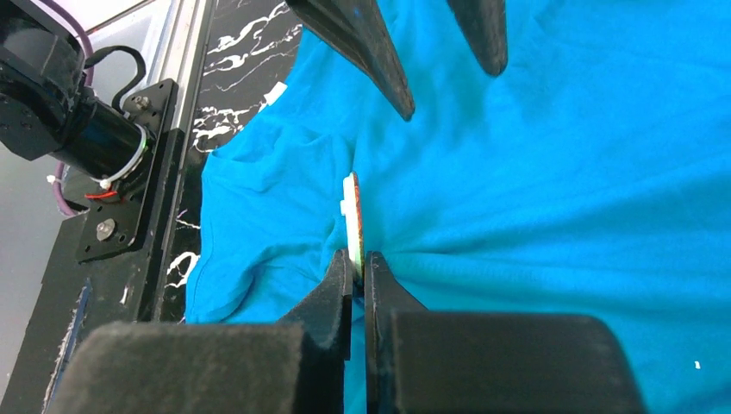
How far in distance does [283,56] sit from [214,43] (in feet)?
0.377

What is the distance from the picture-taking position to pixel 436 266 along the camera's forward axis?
201 mm

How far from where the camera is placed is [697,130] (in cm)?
18.5

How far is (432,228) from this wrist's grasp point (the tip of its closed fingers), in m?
0.078

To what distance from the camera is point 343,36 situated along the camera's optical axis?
164 mm

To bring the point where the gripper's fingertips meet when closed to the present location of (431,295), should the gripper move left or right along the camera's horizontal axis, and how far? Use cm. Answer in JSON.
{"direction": "right", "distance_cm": 4.2}

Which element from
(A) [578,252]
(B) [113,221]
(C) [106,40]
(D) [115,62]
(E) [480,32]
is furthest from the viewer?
(C) [106,40]

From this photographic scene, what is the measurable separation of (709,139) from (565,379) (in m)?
0.220

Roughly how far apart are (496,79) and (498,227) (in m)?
0.104

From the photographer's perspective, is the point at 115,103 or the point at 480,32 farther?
the point at 115,103

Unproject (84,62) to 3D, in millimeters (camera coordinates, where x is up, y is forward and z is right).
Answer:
(121, 303, -231)

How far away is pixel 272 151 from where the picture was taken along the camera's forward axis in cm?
27.9

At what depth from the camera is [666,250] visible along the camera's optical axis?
0.166 meters

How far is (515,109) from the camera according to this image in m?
0.228

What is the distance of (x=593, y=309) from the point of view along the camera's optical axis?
166mm

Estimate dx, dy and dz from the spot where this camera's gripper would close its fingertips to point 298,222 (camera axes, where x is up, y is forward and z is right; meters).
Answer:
(0.010, 0.100, -0.037)

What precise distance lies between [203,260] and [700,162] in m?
0.296

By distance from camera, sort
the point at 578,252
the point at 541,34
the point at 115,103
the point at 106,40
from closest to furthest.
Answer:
the point at 578,252, the point at 541,34, the point at 115,103, the point at 106,40

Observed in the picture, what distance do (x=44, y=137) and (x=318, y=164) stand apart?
0.673 feet

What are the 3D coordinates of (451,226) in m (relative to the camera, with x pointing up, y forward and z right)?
(-0.009, 0.210, 0.048)

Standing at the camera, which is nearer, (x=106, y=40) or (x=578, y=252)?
(x=578, y=252)

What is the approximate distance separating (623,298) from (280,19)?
0.373 meters

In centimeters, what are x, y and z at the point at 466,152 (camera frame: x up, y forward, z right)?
(3.5, 22.6, 6.1)

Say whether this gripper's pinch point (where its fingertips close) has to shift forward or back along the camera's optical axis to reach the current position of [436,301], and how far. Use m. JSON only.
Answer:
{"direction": "forward", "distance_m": 0.045}

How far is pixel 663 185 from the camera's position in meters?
0.179

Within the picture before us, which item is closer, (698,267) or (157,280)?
(698,267)

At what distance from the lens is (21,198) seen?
16.34 inches
